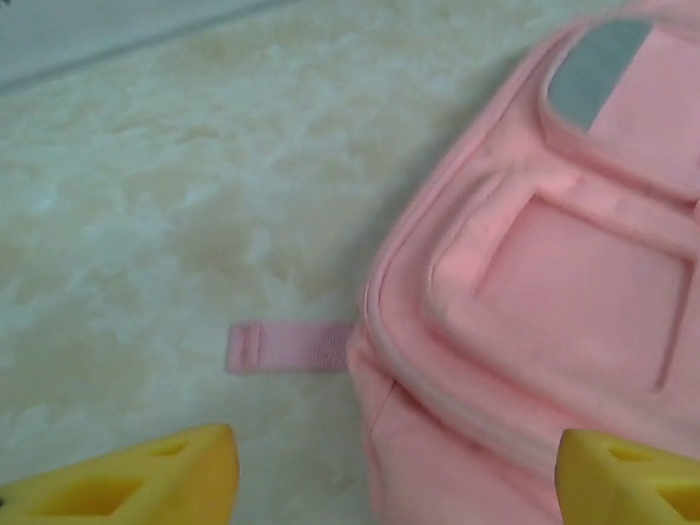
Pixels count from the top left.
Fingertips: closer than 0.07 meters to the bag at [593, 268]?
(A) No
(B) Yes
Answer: (A)
